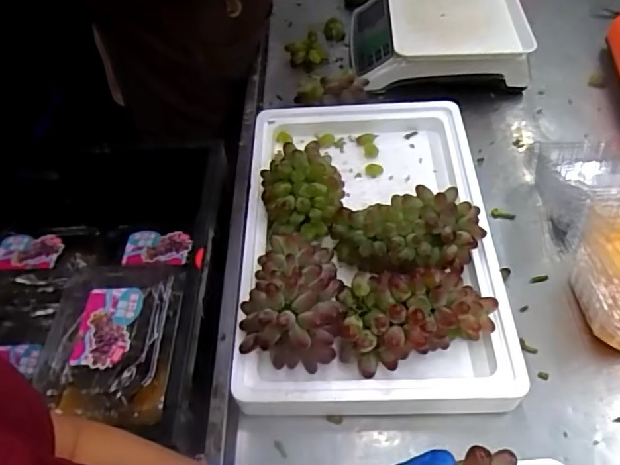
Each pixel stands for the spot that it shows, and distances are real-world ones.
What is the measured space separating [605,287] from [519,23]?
43.4 centimetres

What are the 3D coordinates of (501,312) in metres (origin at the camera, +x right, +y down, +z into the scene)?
(0.203, 0.085, 0.548)

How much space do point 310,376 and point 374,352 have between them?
71mm

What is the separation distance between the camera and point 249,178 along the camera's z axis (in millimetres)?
691

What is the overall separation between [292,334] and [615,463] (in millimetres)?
341

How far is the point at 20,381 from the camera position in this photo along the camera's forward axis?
0.230 m

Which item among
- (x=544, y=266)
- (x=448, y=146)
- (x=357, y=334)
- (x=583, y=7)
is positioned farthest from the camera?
(x=583, y=7)

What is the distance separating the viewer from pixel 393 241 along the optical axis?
58.0 cm

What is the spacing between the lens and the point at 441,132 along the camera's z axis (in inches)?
29.92

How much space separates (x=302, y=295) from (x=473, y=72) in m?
0.506

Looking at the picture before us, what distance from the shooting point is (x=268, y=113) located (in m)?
0.773

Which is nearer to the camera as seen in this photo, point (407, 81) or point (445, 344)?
point (445, 344)

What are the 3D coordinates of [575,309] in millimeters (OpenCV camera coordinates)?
(313, 90, 611)

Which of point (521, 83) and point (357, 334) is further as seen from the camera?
point (521, 83)

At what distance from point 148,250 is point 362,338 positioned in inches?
14.23

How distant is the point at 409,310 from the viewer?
0.519 metres

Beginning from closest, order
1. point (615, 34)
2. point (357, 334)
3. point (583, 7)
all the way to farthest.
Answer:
point (357, 334) < point (615, 34) < point (583, 7)

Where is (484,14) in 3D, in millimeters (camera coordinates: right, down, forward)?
(277, -345, 821)

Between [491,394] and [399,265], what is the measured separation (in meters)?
0.163

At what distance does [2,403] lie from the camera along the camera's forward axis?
22.0 cm

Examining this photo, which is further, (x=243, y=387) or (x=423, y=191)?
(x=423, y=191)

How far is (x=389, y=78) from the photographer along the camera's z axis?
0.826 meters

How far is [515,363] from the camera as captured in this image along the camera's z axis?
20.76 inches
